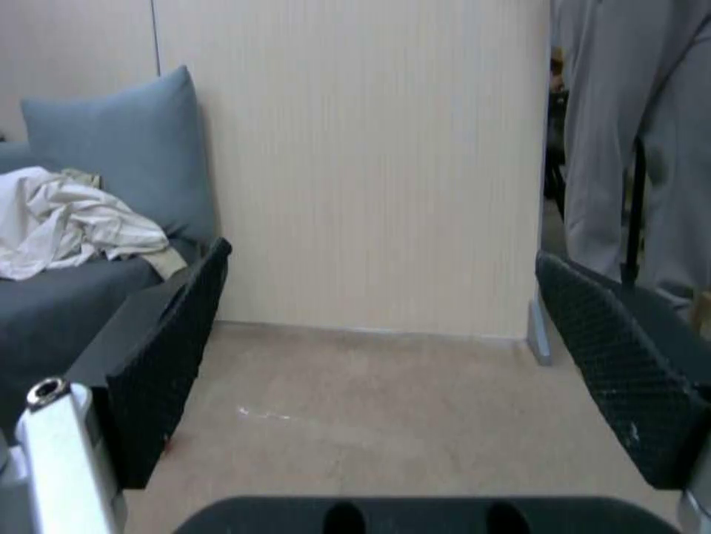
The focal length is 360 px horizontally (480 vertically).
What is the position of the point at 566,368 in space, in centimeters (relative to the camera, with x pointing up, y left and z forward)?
(-21.3, -59.4, 101.9)

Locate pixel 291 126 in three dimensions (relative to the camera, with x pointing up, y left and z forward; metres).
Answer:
(0.343, 0.211, 1.176)

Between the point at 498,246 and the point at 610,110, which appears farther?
the point at 498,246

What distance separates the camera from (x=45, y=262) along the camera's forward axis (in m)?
0.979

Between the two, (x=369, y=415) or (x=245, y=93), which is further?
(x=245, y=93)

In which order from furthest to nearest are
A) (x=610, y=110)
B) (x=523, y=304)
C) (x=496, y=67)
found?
(x=523, y=304) → (x=496, y=67) → (x=610, y=110)

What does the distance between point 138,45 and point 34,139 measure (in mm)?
418

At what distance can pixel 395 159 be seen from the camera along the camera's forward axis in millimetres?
1127

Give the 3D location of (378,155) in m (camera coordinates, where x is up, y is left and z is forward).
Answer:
(0.263, -0.070, 1.135)

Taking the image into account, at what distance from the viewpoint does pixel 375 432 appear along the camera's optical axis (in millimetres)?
837

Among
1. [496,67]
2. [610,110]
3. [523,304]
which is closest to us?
[610,110]

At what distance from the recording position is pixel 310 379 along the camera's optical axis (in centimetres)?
103.6

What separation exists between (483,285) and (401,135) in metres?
0.436

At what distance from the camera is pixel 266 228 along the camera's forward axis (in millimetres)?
1263

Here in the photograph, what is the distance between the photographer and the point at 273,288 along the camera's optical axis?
1.302 meters

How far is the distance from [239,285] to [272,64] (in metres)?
0.585

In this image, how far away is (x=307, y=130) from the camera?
116.7 centimetres

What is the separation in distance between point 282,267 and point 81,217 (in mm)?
592

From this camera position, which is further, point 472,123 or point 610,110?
point 472,123

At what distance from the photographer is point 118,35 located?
1247 millimetres

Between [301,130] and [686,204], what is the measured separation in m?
1.034

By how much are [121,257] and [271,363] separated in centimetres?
48.6

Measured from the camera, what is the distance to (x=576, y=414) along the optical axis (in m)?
0.853
